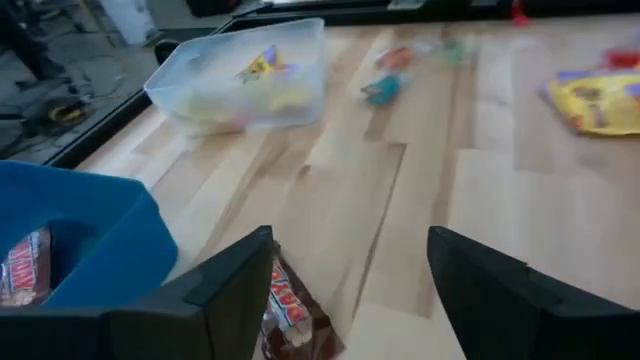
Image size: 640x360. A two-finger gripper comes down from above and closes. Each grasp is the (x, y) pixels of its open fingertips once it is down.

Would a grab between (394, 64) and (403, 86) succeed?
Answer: No

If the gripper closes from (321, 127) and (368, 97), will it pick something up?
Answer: No

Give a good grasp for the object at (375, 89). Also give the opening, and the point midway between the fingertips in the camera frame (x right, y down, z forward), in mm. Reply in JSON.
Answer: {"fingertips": [[364, 82], [401, 99]], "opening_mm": 60, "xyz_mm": [66, -104, 363]}

